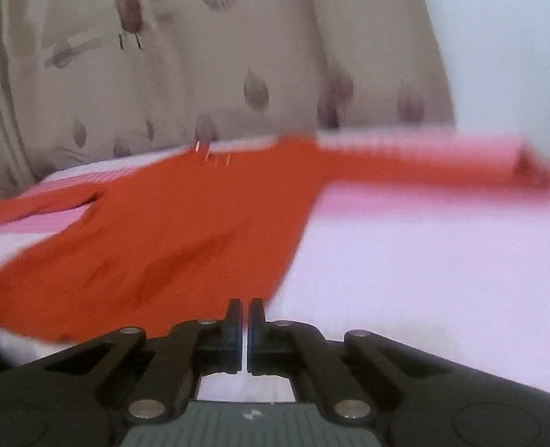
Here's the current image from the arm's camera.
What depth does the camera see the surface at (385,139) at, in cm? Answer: 57 cm
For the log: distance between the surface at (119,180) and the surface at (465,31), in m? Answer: 0.73 m
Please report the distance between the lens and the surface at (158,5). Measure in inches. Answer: 24 in
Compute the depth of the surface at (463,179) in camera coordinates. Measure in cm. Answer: 39 cm
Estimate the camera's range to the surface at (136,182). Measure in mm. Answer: 552 mm
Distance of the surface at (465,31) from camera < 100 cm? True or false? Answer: True
